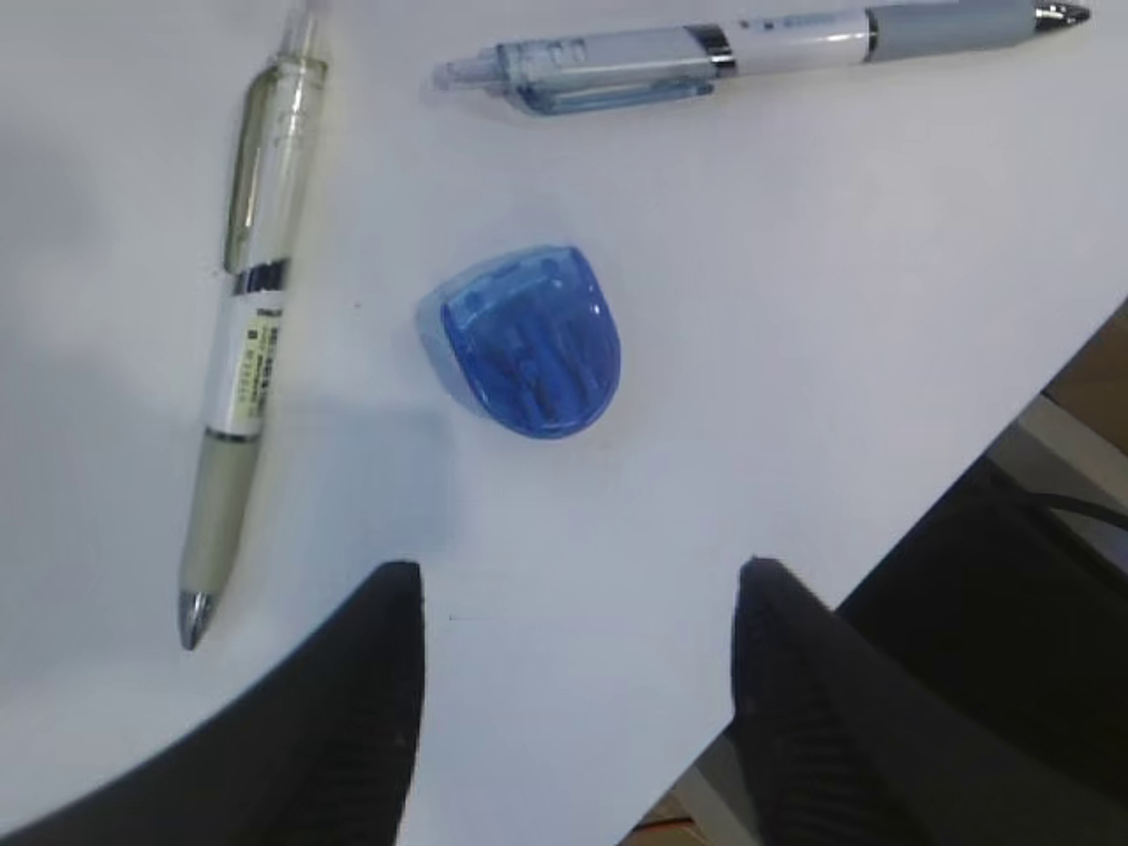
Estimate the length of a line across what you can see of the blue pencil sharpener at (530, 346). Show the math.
Actual size ≈ 3.6 cm
Edge pixels: (462, 375), (610, 314)
Size in the image = √((610 − 462)² + (375 − 314)²) = 160 px
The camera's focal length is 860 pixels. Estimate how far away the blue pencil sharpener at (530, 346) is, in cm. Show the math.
Distance from the camera = focal length × actual size / size in the image = 860 × 3.6 / 160 = 19.4 cm
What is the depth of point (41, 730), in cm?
21.7
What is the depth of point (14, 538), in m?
0.206
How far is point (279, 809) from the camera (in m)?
0.066
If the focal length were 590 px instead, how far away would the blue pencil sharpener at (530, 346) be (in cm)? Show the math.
Distance from the camera = focal length × actual size / size in the image = 590 × 3.6 / 160 = 13.3 cm
